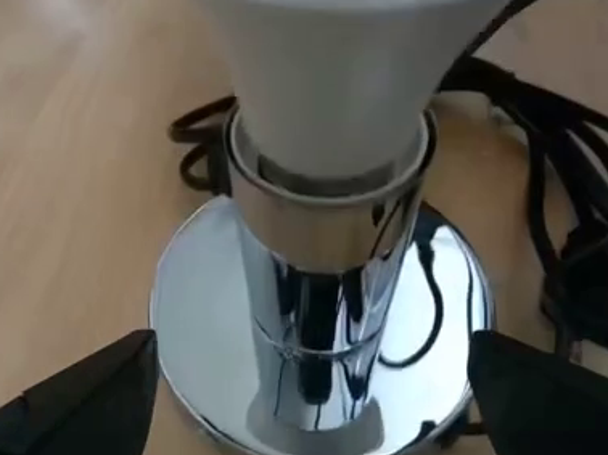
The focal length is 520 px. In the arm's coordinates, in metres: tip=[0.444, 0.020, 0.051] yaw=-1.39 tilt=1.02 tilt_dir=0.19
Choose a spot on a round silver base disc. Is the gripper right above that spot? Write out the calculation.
Round silver base disc: pixel (341, 452)
Spot straight below the gripper: (304, 452)
Gap right in the image ≈ 0.011 m
Gap up in the image ≈ 0.000 m
Image right, in the arm's axes = (cos(yaw), sin(yaw)) = (cos(-1.39), sin(-1.39)) = (0.180, -0.984)
Image up, in the arm's axes = (-sin(yaw), cos(yaw)) = (0.984, 0.180)
Move = gap right · image right + gap up · image up = 0.011 · (0.180, -0.984) + 0.000 · (0.984, 0.180) = (0.002, -0.011) m
Target = tip + move = (0.444, 0.020) + (0.002, -0.011) = (0.446, 0.009) m
Length of the move = √(0.002² + (-0.011)²) = 0.011 m
Lined up (within 0.02 m)? 0.011 < 0.02, so yes
